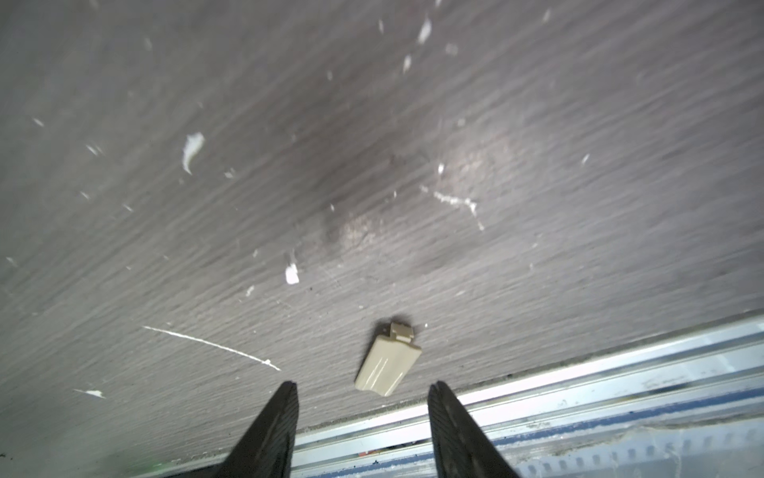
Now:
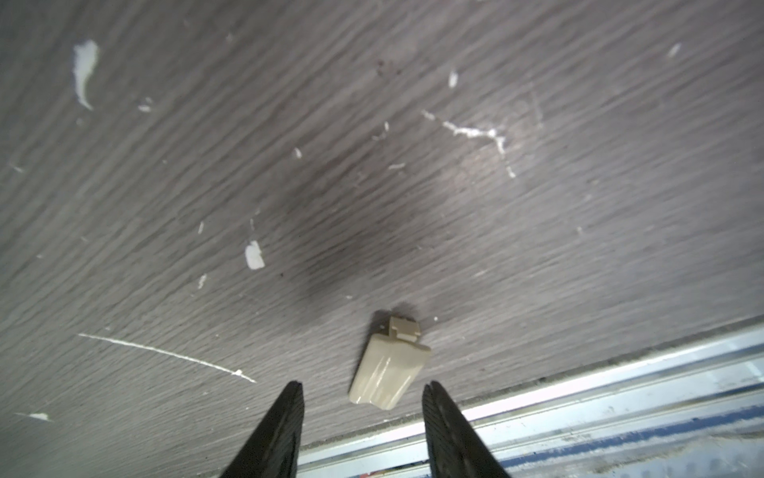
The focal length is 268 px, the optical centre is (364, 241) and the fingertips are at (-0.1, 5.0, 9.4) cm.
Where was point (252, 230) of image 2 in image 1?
[293, 256]
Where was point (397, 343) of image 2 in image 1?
[396, 343]
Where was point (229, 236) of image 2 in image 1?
[276, 259]
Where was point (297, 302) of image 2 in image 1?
[321, 309]
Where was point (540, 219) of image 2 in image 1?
[502, 258]
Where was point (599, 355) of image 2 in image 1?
[552, 358]
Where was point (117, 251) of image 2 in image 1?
[188, 266]
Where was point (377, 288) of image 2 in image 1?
[383, 301]
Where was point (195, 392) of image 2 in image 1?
[229, 377]
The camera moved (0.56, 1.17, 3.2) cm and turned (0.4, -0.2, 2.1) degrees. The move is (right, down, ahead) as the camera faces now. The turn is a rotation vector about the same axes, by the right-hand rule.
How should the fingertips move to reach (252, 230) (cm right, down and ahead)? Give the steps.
Match in image 1: (293, 256)
Lens distortion: small
Without the rotation = (293, 256) rotated by (-0.4, 0.2, -2.1) degrees = (295, 260)
Disparity in x = 295 - 252 = 43 px
Pixels from centre = 295 - 364 = -69 px
Depth = (focal length × move right - pixels from centre × move ahead) / disparity = (268 × 0.56 - (-69) × 3.2) / 43 = (150.08 - (-220.8)) / 43 = 370.88 / 43 = 8.6 cm
Right of the camera = (x - centre x) × depth / focal length = (252 - 364) × 8.6 / 268 = -3.6 cm
Down from the camera = (y - centre y) × depth / focal length = (230 - 241) × 8.6 / 268 = -0.4 cm
Offset = (right, down, depth) - fingertips = (-3.6, -0.4, 8.6) - (-0.1, 5.0, 9.4) = (-3.5, -5.4, -0.8) cm
Between the fingers? no
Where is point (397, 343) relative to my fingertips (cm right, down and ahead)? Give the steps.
Match in image 1: (396, 343)
Lens distortion: small
Without the rotation = (396, 343) rotated by (-0.4, 0.2, -2.1) degrees = (401, 344)
Disparity in x = 401 - 397 = 4 px, too small to triangulate
Depth ≈ 10.0 cm
Right of the camera ≈ 1.2 cm
Down from the camera ≈ 3.6 cm
Offset = (right, down, depth) - fingertips = (1.2, 3.6, 10.0) - (-0.1, 5.0, 9.4) = (1.3, -1.4, 0.6) cm
Between the fingers? maybe
